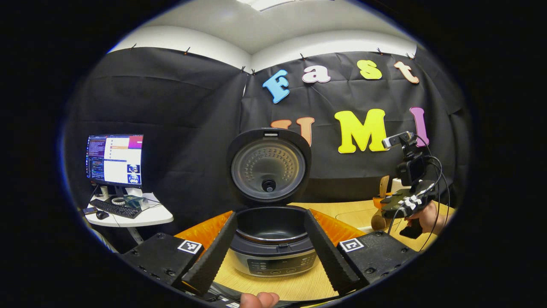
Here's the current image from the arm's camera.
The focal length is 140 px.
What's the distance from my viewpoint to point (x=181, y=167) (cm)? Around 73.7 cm
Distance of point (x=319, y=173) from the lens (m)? Around 0.750 m
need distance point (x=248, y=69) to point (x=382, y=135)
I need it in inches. Around 52.1 in
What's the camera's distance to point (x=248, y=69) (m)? Around 1.103 m
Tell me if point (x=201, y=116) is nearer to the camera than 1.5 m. Yep
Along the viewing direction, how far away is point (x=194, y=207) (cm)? Around 76.1 cm
